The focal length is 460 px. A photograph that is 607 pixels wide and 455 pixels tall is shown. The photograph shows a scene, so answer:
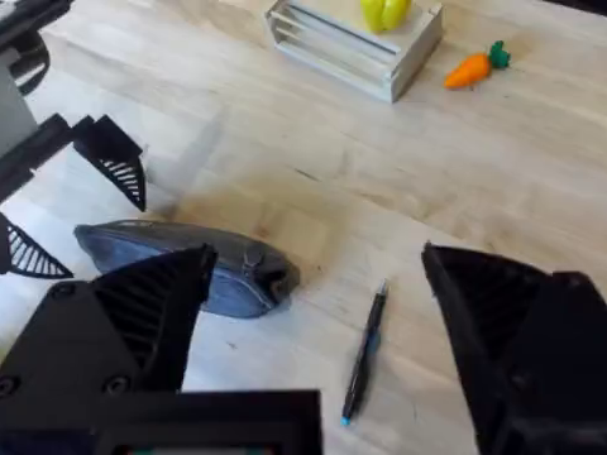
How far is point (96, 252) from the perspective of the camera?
502 mm

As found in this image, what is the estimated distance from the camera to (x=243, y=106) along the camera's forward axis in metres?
0.601

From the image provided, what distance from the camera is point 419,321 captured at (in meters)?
0.484

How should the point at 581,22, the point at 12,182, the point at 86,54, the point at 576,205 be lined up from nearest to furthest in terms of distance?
the point at 12,182 → the point at 576,205 → the point at 581,22 → the point at 86,54

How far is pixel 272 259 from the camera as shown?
48.3cm

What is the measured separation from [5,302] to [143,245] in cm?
26.3

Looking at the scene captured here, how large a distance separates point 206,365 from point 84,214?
10.33 inches

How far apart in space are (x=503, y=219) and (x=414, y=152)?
12.8 cm

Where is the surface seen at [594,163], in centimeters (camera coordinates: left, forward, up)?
(-32.3, 50.3, 7.1)

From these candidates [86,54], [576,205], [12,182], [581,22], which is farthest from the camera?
[86,54]

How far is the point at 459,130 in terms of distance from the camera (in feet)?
1.791

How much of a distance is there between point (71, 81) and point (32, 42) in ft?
1.151

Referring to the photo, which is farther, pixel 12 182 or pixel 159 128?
pixel 159 128

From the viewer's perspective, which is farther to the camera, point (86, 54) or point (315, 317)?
point (86, 54)

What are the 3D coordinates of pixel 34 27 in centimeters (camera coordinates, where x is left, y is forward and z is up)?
(20.0, 34.7, 15.0)

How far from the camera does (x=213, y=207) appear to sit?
569 mm

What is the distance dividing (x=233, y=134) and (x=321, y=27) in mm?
175

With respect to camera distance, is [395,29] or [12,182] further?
[395,29]

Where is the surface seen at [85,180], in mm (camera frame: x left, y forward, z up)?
(290, 622, 63)

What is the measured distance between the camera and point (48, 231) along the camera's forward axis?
2.006 feet

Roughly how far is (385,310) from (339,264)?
7.0 centimetres

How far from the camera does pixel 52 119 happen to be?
0.444m

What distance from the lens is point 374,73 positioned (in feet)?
1.845
